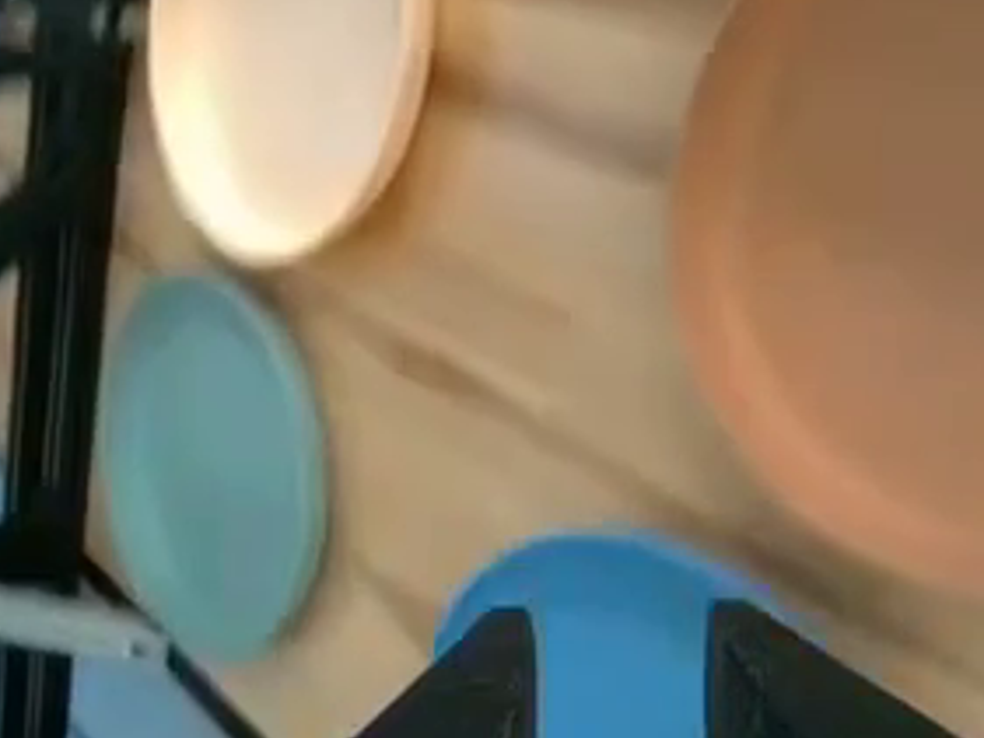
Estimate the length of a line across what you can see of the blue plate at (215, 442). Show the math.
Physical size ≈ 19.4 cm
Opposite edges: (213, 278), (213, 659)
Size in pixels = 659 − 278 = 381 px
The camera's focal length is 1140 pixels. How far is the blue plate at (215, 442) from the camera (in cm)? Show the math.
Distance from the camera = focal length × physical size / size in pixels = 1140 × 19.4 / 381 = 58.0 cm
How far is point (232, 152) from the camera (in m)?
0.522
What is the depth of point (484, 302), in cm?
41.8
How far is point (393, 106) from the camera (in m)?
0.423
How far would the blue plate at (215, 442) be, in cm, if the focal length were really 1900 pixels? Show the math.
Distance from the camera = focal length × physical size / size in pixels = 1900 × 19.4 / 381 = 96.7 cm
